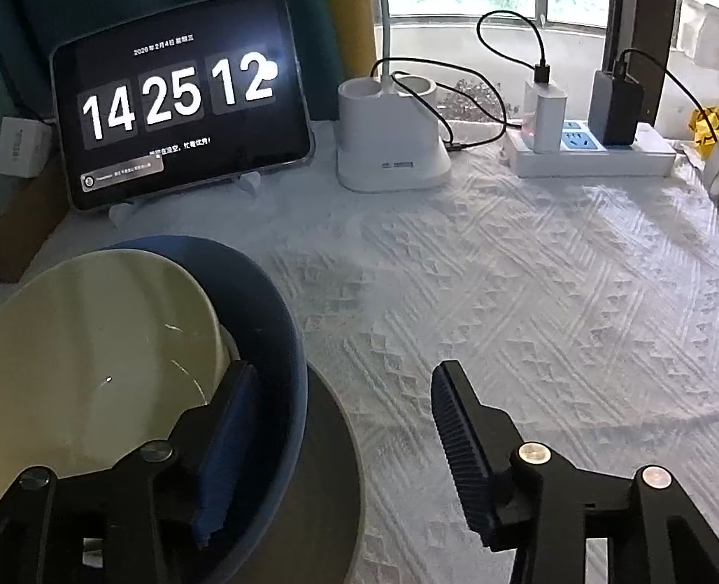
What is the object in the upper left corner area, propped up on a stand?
A tablet showing a clock
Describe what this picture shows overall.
A black two-fingered gripper reaches over a table covered with a patterned white cloth, with nested dishes on the left. Behind them are a tablet on a stand showing the time, a white plastic holder, and a power strip with chargers plugged in. A window lets in light at the back.
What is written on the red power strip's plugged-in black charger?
The power strip is white, not red, and no writing can be made out on the black charger.
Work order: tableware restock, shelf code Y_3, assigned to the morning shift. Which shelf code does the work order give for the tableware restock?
The work order gives the shelf code Y_3.
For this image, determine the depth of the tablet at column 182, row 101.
approx. 346 mm
